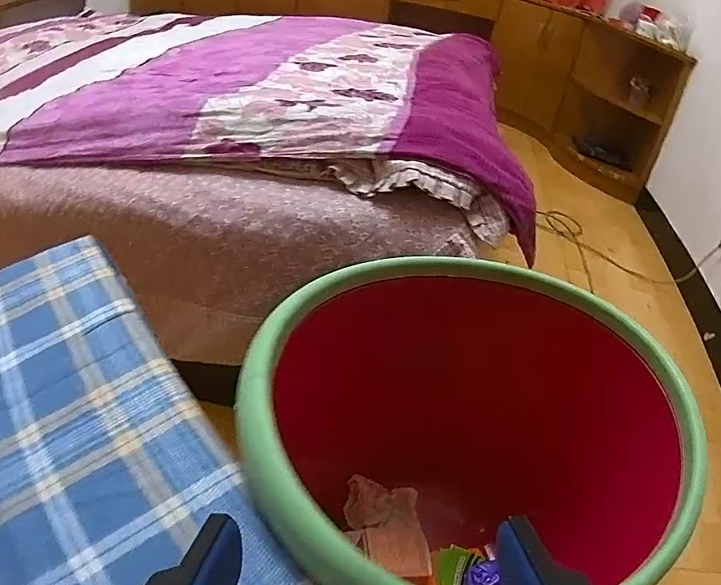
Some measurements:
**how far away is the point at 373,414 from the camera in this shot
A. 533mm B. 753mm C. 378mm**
C

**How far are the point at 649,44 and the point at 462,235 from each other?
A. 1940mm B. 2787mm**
A

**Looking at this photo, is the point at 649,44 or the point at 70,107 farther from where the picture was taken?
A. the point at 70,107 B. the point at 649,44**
B

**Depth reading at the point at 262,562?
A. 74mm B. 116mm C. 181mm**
C

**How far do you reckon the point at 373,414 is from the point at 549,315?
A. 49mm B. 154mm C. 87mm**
B

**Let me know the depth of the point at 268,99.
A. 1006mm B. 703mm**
B

